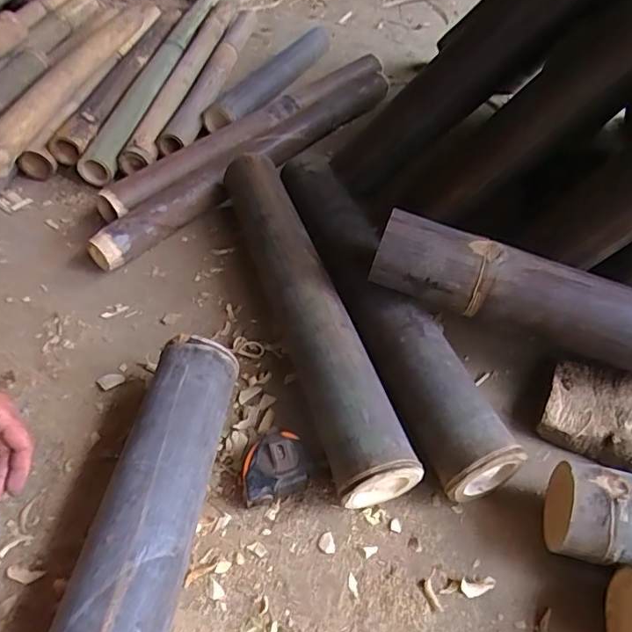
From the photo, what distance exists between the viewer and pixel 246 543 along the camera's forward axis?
455mm

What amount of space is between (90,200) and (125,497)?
21.16 inches

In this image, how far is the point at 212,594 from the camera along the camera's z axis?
42.8 cm

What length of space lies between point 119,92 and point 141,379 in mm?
599

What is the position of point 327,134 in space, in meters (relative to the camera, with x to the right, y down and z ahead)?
(0.020, -0.317, 0.909)

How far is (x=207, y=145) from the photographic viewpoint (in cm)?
81.6

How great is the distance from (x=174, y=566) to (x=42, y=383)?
28.6 cm

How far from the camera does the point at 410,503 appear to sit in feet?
1.574

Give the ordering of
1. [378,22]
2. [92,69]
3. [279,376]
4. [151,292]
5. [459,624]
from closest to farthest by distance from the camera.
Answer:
[459,624] < [279,376] < [151,292] < [92,69] < [378,22]

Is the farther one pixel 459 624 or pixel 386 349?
pixel 386 349

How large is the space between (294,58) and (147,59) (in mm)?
292

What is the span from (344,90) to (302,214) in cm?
42.9

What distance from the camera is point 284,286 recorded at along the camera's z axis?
0.569m

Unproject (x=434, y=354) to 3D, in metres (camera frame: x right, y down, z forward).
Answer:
(0.117, 0.038, 0.502)

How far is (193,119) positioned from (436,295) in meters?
0.593

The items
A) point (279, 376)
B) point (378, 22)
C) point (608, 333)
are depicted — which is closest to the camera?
point (608, 333)

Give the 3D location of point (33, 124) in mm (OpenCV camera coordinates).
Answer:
(-417, -283, 768)

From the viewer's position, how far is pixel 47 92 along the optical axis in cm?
81.6

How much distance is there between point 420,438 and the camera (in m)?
0.465

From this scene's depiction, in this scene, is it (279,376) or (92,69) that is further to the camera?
(92,69)

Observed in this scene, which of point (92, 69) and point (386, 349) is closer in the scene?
point (386, 349)

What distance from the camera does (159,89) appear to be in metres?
0.975

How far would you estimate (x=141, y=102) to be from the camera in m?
0.917
